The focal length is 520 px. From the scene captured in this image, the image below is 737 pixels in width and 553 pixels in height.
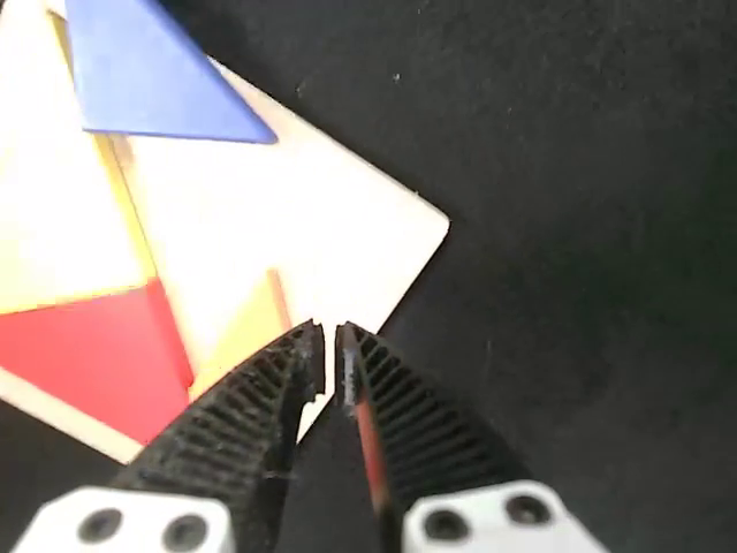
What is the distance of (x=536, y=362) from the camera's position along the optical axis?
0.167 meters

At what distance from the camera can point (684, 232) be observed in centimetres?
15.2

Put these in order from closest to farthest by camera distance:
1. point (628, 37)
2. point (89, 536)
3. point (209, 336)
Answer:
point (89, 536), point (628, 37), point (209, 336)

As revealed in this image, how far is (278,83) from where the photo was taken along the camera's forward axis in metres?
0.143

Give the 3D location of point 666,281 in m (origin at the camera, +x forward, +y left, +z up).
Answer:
(0.157, -0.091, -0.004)

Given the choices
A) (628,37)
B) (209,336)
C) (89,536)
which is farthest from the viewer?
(209,336)

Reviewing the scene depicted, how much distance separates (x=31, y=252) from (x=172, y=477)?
108 mm

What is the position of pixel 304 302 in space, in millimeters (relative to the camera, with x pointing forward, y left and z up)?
(163, 18, -11)

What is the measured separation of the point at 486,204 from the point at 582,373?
64mm

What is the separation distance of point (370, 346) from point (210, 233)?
0.064 m

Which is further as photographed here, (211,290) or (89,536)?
(211,290)

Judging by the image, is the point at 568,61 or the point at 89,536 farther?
the point at 568,61

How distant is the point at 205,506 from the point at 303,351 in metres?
0.045

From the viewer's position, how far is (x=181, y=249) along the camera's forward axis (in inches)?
6.23

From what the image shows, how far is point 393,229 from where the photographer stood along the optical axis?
15.5cm

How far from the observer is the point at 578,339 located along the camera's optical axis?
16.4 cm

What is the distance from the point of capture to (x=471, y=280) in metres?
0.159

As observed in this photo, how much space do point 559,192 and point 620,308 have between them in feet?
0.137

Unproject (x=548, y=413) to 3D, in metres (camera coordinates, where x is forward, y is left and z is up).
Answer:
(0.173, -0.061, -0.048)

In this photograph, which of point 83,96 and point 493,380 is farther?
point 493,380

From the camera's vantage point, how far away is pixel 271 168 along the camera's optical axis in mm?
150

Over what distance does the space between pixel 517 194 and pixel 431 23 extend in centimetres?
5.2

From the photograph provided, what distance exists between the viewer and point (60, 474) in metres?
0.187
